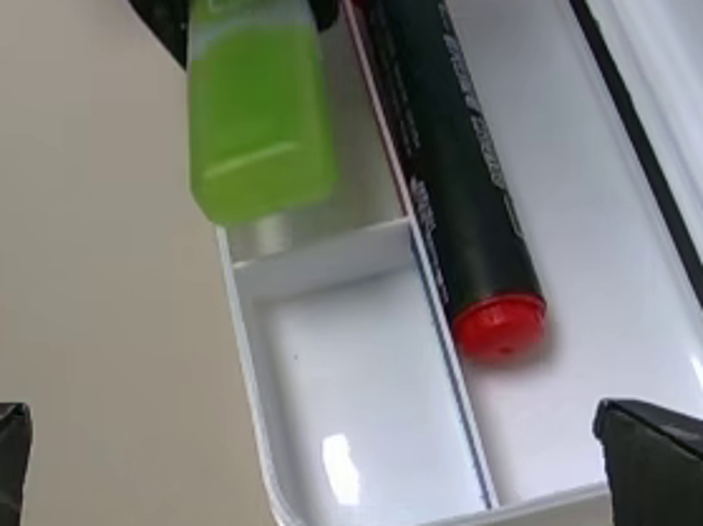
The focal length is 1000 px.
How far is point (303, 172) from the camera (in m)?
0.18
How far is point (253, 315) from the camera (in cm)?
20.3
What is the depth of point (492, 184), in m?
0.19
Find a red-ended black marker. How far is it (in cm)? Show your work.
Pixel: (490, 293)
Edges: (391, 135), (480, 106)
Size in pixels = sqrt((480 - 391)^2 + (135 - 106)^2) = 94 px
True size: about 1.8 cm
Distance = focal length * true size / size in pixels = 1000 * 1.8 / 94 = 19.1 cm
